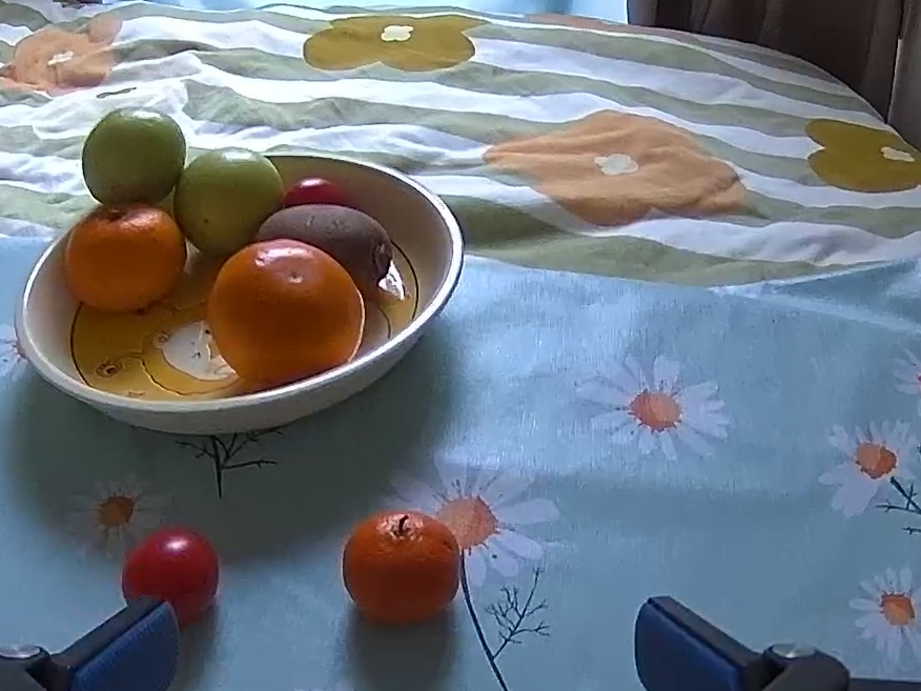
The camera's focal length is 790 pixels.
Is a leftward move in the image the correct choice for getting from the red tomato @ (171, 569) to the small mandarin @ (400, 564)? no
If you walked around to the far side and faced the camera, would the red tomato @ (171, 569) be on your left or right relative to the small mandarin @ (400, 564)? right
